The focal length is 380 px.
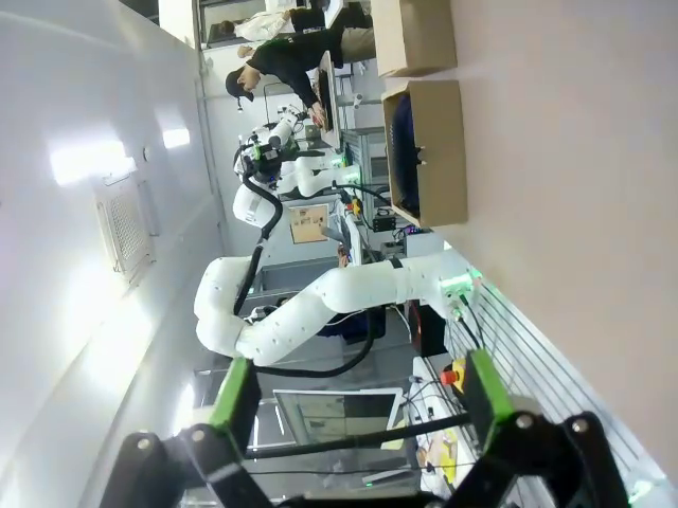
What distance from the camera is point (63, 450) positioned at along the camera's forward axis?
1.428 metres

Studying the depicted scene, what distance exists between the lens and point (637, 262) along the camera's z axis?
26.2cm

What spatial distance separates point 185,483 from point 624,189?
36.5 centimetres

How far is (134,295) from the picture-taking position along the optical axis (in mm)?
2647

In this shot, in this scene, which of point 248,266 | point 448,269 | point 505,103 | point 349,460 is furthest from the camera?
point 349,460

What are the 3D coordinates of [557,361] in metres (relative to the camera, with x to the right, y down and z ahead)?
(0.398, 0.186, 0.603)

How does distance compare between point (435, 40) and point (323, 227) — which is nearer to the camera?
point (435, 40)

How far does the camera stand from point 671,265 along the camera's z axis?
222 millimetres

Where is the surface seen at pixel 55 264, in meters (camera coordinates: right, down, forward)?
(-1.590, 0.023, 1.719)

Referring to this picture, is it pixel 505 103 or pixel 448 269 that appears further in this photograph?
pixel 448 269

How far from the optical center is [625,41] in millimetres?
216

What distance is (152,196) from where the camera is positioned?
3.220 meters

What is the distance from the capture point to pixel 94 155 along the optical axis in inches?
87.63

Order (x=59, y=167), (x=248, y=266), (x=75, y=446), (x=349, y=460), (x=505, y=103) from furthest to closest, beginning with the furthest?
(x=349, y=460)
(x=59, y=167)
(x=75, y=446)
(x=248, y=266)
(x=505, y=103)

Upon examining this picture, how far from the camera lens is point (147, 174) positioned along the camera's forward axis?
10.314ft

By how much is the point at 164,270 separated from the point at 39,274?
69.81 inches

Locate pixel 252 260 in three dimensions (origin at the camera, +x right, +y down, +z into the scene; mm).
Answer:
(-252, 3, 1079)

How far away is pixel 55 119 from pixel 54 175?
1.178 feet

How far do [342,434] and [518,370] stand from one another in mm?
646

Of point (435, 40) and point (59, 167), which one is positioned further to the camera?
point (59, 167)

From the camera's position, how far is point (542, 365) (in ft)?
2.130

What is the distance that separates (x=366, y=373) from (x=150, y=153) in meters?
3.127

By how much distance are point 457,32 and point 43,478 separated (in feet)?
7.371
